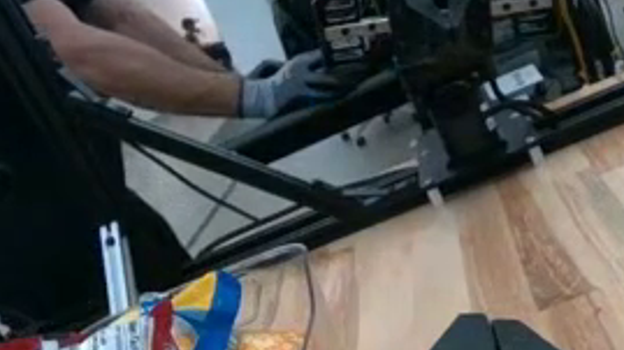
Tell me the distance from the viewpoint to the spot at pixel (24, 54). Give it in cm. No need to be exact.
About 76 cm.
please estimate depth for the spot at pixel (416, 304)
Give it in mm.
About 560 mm.
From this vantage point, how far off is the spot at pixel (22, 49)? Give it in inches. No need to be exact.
About 30 in.
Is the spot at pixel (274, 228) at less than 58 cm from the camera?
No.
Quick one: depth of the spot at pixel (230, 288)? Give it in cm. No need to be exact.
About 44 cm.
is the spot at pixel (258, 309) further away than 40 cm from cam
Yes.
